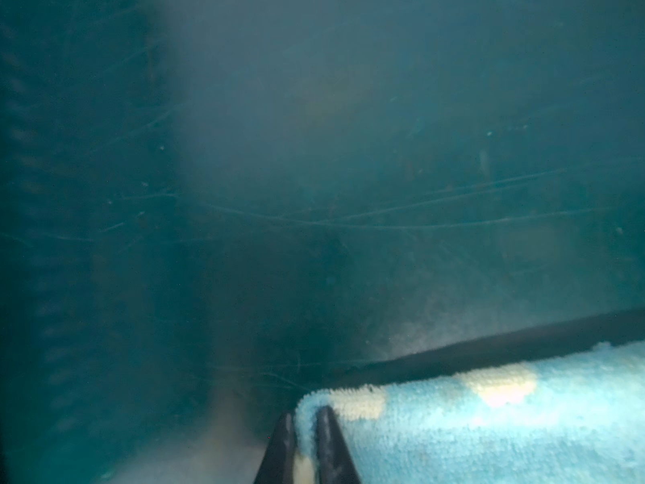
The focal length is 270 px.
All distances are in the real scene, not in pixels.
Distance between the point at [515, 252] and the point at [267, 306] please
Approximately 8.2 centimeters.
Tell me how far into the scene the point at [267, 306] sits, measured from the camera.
Approximately 9.2 centimeters.
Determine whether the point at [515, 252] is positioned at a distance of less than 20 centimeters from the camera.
Yes.
